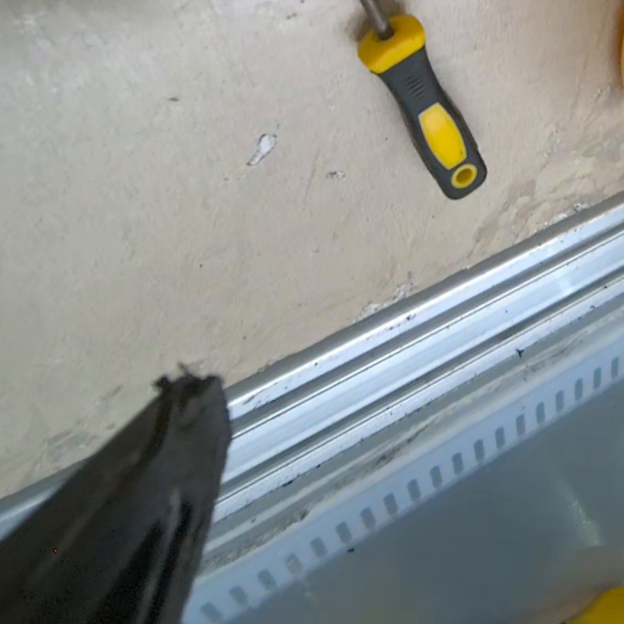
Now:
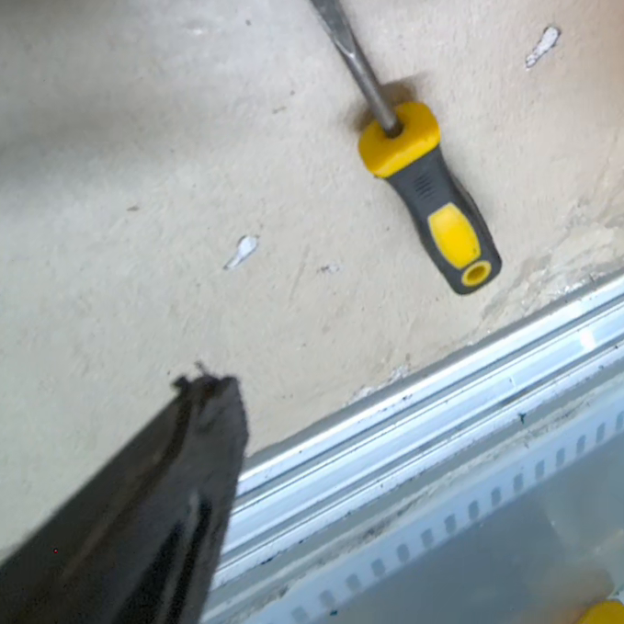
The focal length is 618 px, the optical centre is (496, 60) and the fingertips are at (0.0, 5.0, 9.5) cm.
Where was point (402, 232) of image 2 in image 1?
[399, 142]
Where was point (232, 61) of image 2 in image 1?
out of view
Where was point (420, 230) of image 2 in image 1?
[413, 132]
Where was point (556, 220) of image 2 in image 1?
[537, 144]
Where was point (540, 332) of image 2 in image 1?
[531, 262]
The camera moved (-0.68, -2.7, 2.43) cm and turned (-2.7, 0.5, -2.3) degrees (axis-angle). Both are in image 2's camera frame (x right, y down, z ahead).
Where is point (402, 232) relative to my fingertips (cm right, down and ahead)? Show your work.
In image 1: (399, 142)
Lens distortion: small
Corrected for the turn = (399, 142) rotated by (2.7, -0.5, 2.3) degrees = (391, 109)
Parallax in y = 109 − 232 = -123 px
Pixels from centre = 109 − 60 = 49 px
Depth = (focal length × move down − pixels from centre × move ahead) / parallax = (618 × (-2.7) − 49 × 2.43) / (-123) = (-1668.6 − 119.07) / (-123) = -1787.67 / (-123) = 14.5 cm
Right of the camera ≈ -2.2 cm
Down from the camera ≈ 3.8 cm
Offset = (right, down, depth) − fingertips = (-2.2, 3.8, 14.5) − (0.0, 5.0, 9.5) = (-2.2, -1.2, 5.0) cm
Between the fingers? no
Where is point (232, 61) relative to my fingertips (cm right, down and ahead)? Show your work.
In image 1: out of view, so can't triangulate
Estimated depth ≈ 10.8 cm
Right of the camera = (x − centre x) × depth / focal length = (232 − 496) × 10.8 / 618 = -4.6 cm
Down from the camera = (y − centre y) × depth / focal length = (61 − 60) × 10.8 / 618 = 0.0 cm
Offset = (right, down, depth) − fingertips = (-4.6, 0.0, 10.8) − (0.0, 5.0, 9.5) = (-4.6, -5.0, 1.3) cm
Between the fingers? no
